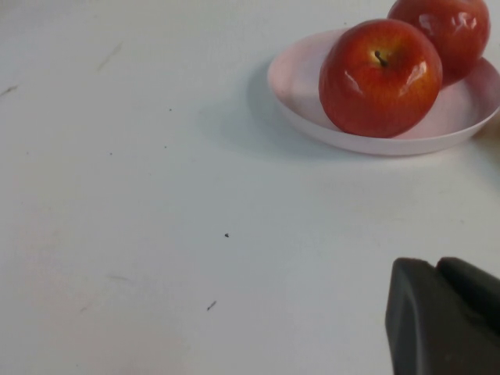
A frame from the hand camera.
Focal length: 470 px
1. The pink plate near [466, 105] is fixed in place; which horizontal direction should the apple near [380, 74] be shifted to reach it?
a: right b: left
a
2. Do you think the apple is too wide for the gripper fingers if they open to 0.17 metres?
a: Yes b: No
b
